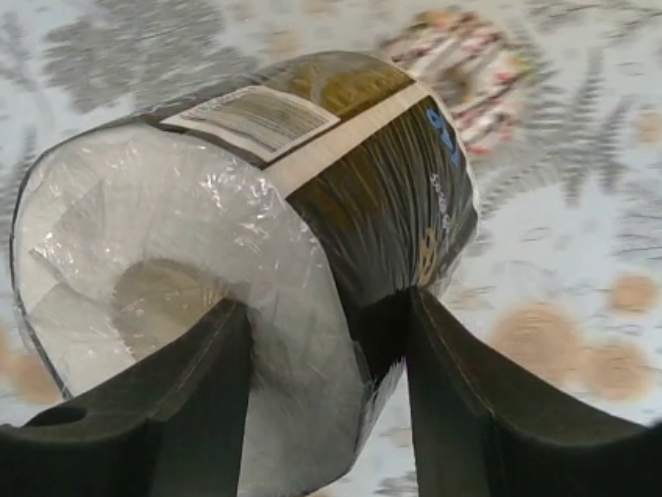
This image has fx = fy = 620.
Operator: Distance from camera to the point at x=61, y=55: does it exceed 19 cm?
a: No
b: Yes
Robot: b: Yes
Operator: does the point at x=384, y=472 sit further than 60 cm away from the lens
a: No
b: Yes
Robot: a: No
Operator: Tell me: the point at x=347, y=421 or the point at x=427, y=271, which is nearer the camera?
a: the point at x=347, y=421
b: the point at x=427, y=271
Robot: a: the point at x=347, y=421
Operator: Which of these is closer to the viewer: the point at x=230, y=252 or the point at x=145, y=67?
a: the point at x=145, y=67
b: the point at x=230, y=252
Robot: b: the point at x=230, y=252
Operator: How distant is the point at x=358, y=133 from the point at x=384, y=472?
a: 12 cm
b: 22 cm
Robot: b: 22 cm
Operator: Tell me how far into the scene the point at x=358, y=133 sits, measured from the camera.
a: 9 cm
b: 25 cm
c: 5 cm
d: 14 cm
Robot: d: 14 cm
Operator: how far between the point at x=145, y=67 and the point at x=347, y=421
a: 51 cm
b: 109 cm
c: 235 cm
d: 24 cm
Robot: d: 24 cm
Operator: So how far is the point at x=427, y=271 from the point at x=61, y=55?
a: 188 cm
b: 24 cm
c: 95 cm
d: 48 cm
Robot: b: 24 cm
